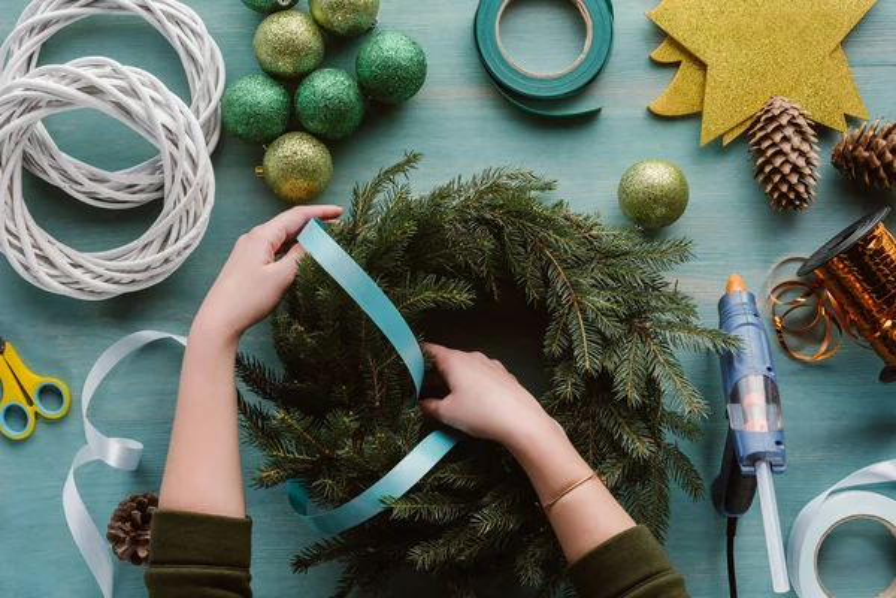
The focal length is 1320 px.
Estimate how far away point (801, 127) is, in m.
1.151
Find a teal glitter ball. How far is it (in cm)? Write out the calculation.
Position in the image: (392, 68)
Edge pixels: (380, 33), (403, 100)
Apparent size = √((403 − 380)² + (100 − 33)²) = 71 px
Actual size ≈ 6.1 cm
Distance from the camera = focal length × actual size ÷ apparent size = 1320 × 6.1 ÷ 71 = 113.4 cm
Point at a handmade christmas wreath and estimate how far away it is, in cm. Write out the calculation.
Position in the image: (383, 419)
Edge pixels: (257, 477), (683, 293)
Apparent size = √((683 − 257)² + (477 − 293)²) = 464 px
Actual size ≈ 37.1 cm
Distance from the camera = focal length × actual size ÷ apparent size = 1320 × 37.1 ÷ 464 = 105.5 cm
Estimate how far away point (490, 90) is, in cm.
118.5
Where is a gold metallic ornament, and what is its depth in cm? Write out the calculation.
Position in the image: (297, 168)
Edge pixels: (256, 169), (332, 168)
Apparent size = √((332 − 256)² + (169 − 168)²) = 76 px
Actual size ≈ 6.5 cm
Distance from the camera = focal length × actual size ÷ apparent size = 1320 × 6.5 ÷ 76 = 112.9 cm
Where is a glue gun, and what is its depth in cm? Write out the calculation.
Position in the image: (751, 425)
Edge pixels: (736, 275), (778, 592)
Apparent size = √((778 − 736)² + (592 − 275)²) = 320 px
Actual size ≈ 26.7 cm
Distance from the camera = focal length × actual size ÷ apparent size = 1320 × 26.7 ÷ 320 = 110.1 cm
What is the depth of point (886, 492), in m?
1.186
